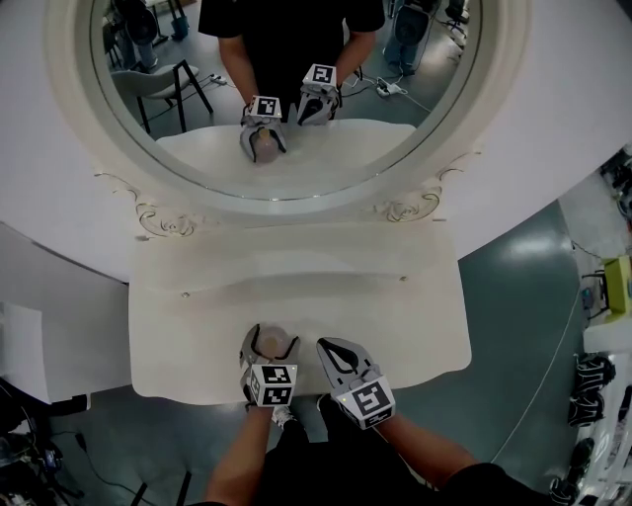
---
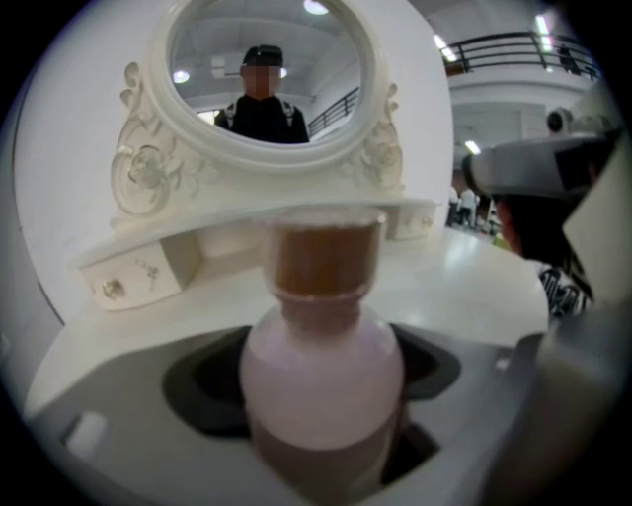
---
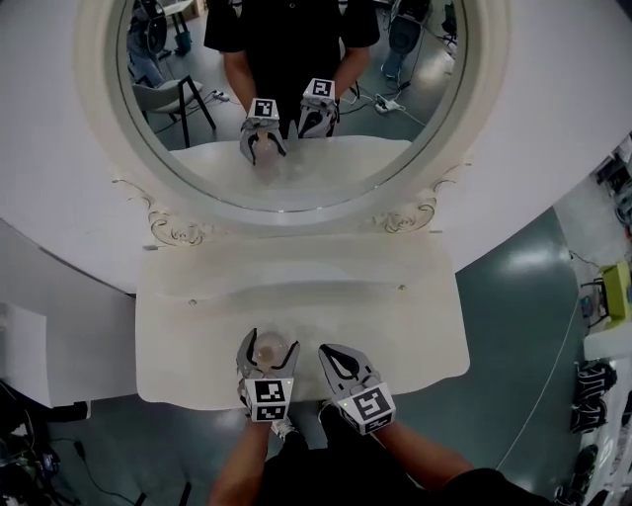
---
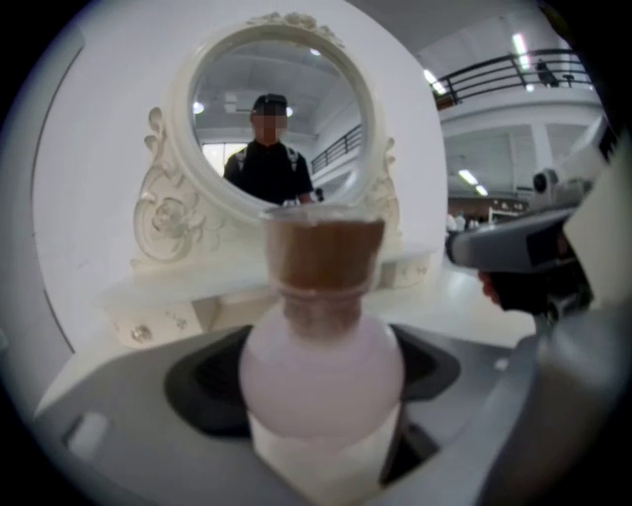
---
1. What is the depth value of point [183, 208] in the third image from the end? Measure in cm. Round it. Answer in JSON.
{"result_cm": 20}
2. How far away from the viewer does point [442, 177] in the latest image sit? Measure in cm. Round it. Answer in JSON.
{"result_cm": 60}
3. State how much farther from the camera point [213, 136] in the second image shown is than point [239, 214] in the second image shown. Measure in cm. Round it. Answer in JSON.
{"result_cm": 2}
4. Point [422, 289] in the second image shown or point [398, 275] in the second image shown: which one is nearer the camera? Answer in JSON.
{"result": "point [422, 289] in the second image shown"}
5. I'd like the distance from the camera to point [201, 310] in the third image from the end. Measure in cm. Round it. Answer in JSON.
{"result_cm": 14}
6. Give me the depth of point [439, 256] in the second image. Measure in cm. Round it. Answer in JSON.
{"result_cm": 24}
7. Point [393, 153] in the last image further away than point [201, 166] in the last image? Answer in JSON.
{"result": true}
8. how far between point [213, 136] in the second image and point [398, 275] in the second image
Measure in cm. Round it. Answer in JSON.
{"result_cm": 35}
